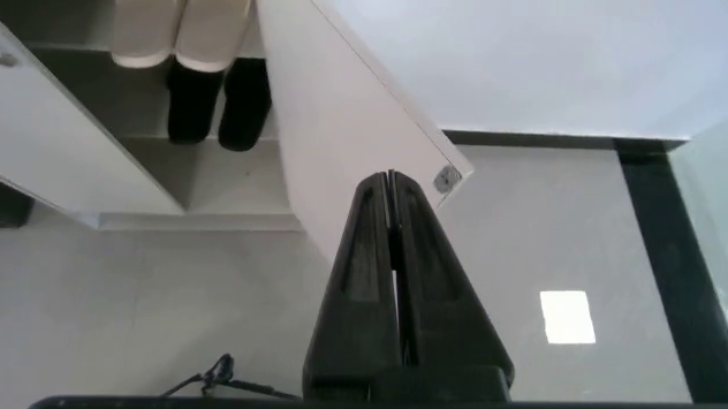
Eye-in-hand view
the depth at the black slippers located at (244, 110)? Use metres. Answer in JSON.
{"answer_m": 0.692}
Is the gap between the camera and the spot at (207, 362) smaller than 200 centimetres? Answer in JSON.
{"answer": true}
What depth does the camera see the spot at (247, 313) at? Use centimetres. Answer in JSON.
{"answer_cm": 93.2}
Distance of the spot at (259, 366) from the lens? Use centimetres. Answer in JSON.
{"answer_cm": 90.7}
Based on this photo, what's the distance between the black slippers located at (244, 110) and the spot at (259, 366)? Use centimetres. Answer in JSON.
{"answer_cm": 60.9}
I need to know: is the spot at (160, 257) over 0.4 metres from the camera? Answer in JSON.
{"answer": true}
